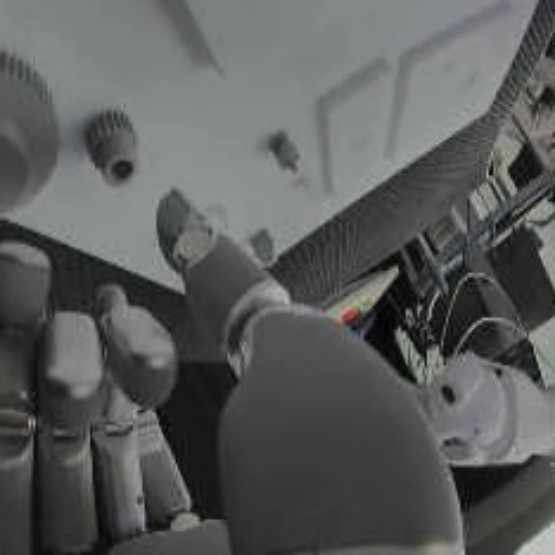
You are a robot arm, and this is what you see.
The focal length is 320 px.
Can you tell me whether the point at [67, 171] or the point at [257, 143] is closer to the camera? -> the point at [67, 171]
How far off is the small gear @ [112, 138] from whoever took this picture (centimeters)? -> 11.1 cm
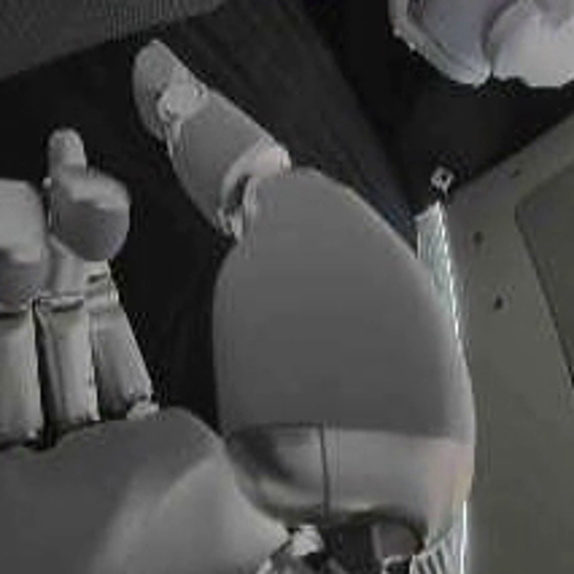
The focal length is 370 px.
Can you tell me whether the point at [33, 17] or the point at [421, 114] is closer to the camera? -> the point at [33, 17]
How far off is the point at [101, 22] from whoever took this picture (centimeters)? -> 32.3 cm
